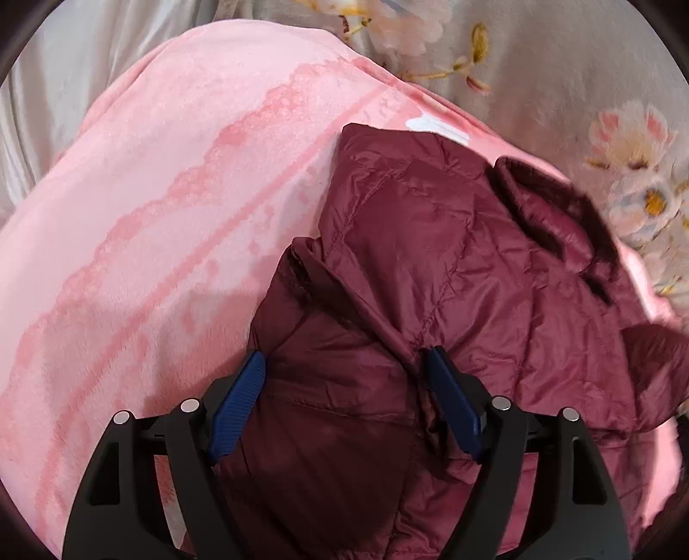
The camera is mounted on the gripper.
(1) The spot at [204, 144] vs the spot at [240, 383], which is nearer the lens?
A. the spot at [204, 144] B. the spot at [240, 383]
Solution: B
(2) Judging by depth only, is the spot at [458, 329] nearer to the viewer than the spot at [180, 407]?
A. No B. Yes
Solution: A
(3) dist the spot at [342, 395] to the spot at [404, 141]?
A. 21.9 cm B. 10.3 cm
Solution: A
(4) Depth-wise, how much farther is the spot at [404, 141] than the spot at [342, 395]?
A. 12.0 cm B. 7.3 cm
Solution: A
